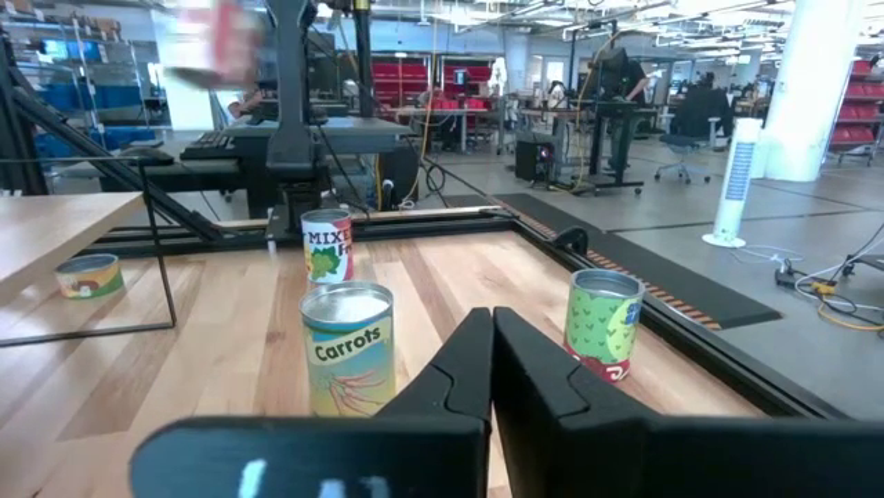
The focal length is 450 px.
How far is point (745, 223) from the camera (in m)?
3.987
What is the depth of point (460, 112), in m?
4.894
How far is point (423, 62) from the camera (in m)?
4.721
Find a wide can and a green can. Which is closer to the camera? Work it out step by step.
Wide can: at (348, 306), depth ≈ 32.3 cm
Green can: at (605, 296), depth ≈ 37.5 cm
Depths: 32.3 < 37.5
Answer: wide can
